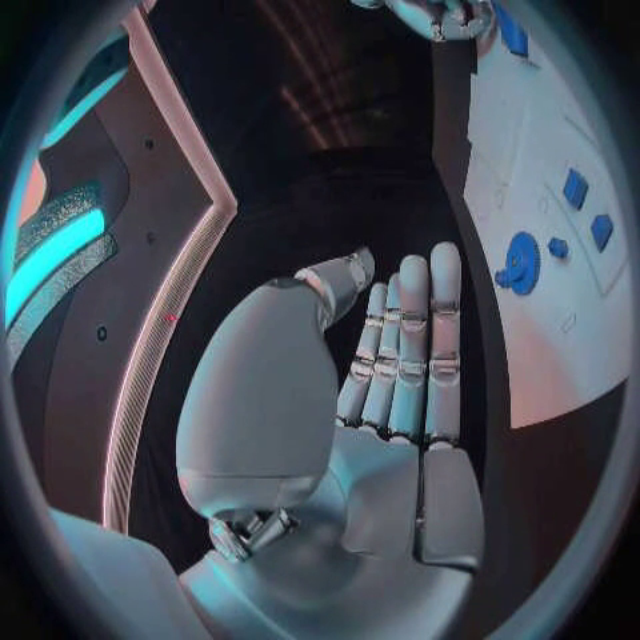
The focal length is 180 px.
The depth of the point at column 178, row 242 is 4.1 ft.
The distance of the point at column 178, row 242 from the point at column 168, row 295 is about 1.4 ft.
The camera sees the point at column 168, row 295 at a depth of 3.7 ft.
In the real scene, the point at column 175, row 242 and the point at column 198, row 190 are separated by 1.7 ft, point to point.
